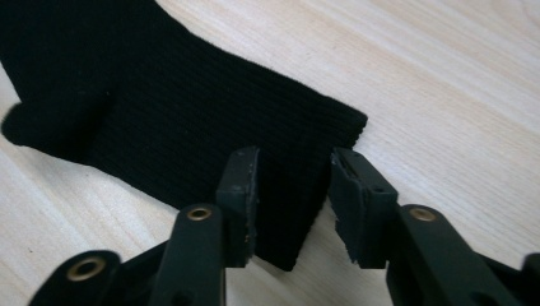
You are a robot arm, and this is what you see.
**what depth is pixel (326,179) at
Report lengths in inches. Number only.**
3.8

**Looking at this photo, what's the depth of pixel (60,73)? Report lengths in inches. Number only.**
4.7

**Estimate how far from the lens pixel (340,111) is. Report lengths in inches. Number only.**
4.0

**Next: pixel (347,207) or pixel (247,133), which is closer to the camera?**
pixel (347,207)

